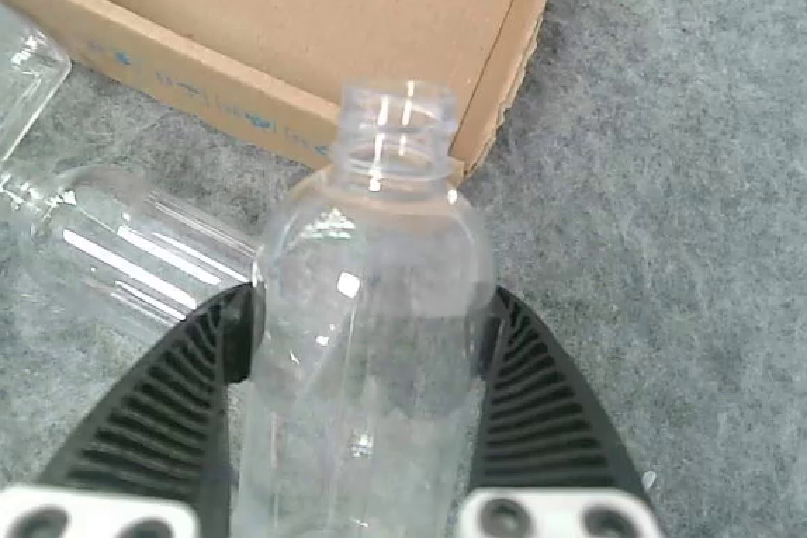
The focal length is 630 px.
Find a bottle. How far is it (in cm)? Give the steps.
Location: (374, 271)
Edges: (263, 304), (477, 322)
Size in the image = √((477 − 263)² + (322 − 304)²) = 215 px
Physical size ≈ 4.5 cm
Depth = focal length × physical size ÷ size in the image = 630 × 4.5 ÷ 215 = 13.2 cm
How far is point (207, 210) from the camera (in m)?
0.23
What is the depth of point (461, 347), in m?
0.14
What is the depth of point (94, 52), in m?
0.22
